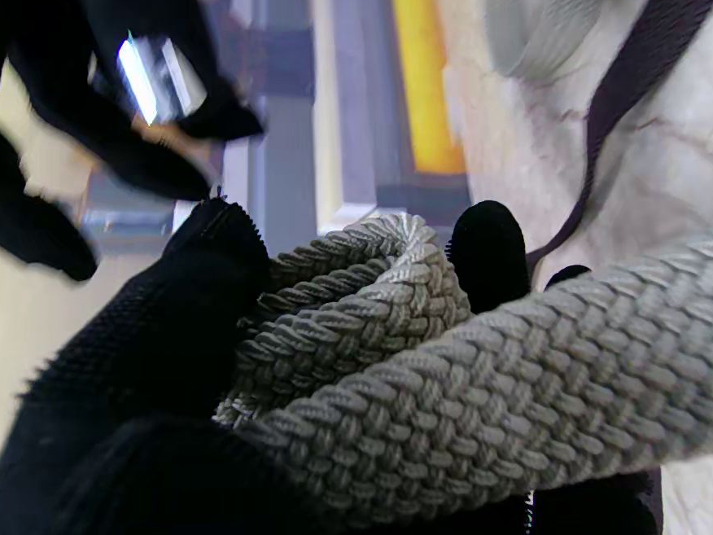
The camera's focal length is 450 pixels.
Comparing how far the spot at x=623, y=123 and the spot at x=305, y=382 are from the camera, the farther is the spot at x=623, y=123.
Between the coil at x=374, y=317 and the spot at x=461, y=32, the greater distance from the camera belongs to the spot at x=461, y=32.
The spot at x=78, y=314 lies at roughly 0.409m from the camera.
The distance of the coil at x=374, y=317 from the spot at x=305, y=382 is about 0.017m.
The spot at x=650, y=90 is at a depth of 0.220m.
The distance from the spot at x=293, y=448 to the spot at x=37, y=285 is 0.454m.
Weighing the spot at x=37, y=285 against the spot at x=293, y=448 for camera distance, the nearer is the spot at x=293, y=448.
